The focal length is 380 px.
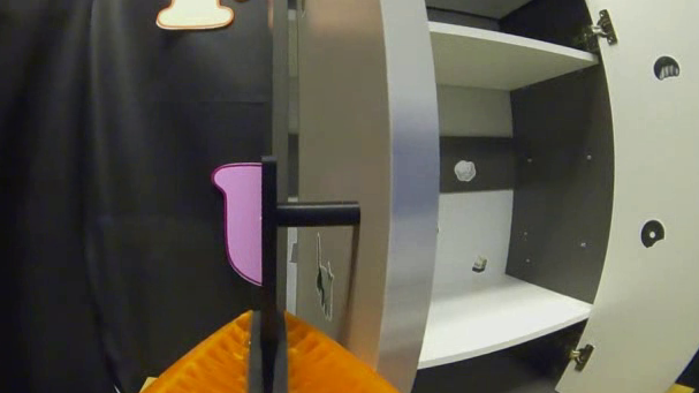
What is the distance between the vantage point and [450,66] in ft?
1.773

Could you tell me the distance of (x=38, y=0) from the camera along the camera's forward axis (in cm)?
37.4

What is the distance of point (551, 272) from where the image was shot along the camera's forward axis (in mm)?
623

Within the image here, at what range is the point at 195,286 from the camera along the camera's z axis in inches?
29.48

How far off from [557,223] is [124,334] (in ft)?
3.164

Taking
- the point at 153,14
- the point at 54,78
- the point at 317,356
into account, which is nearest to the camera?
the point at 317,356

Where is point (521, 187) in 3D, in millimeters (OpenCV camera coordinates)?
(367, -11, 724)

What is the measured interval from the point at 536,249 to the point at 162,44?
92.7 centimetres

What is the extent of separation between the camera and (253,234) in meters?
0.724

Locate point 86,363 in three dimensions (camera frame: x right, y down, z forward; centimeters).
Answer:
(-55.9, 47.0, 60.7)

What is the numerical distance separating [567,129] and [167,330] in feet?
3.133

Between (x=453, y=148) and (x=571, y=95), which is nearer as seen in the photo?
(x=571, y=95)

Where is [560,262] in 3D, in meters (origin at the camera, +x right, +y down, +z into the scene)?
(0.398, 0.147, 0.598)

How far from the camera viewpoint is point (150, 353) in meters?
0.732

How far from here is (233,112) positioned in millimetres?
721

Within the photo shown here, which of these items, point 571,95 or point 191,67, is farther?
point 191,67

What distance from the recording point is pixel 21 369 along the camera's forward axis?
0.363 metres

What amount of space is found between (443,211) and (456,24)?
431 millimetres

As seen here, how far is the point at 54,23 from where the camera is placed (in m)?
0.453

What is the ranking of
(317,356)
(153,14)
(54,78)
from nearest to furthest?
(317,356) → (54,78) → (153,14)

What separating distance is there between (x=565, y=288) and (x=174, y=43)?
97.0 cm

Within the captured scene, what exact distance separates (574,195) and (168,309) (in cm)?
86.6

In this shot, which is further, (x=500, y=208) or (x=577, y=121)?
(x=500, y=208)
